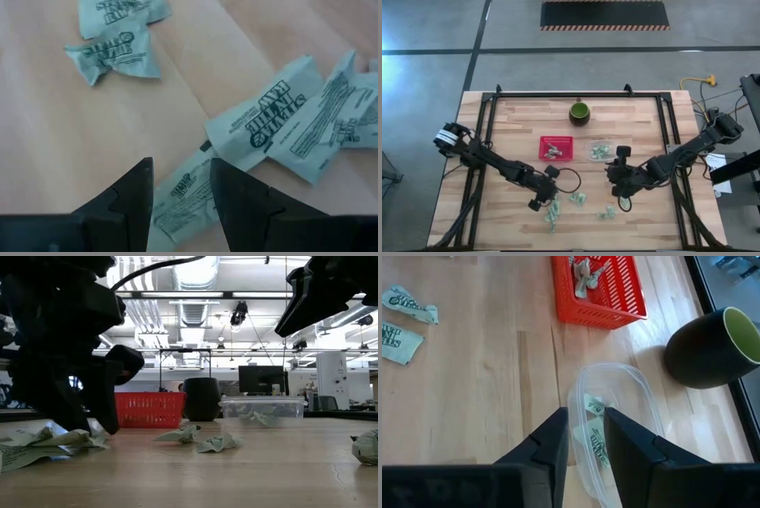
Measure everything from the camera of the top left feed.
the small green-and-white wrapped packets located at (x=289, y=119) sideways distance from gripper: 0.050 m to the right
